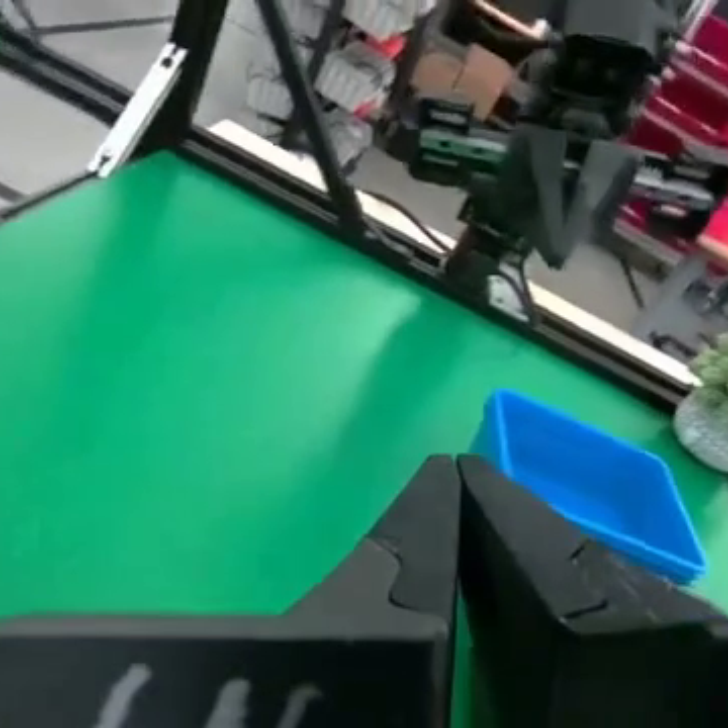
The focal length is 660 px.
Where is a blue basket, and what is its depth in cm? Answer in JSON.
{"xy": [599, 478], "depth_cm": 50.3}
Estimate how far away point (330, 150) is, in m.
0.67
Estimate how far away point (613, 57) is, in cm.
33.6
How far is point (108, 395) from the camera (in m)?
0.39
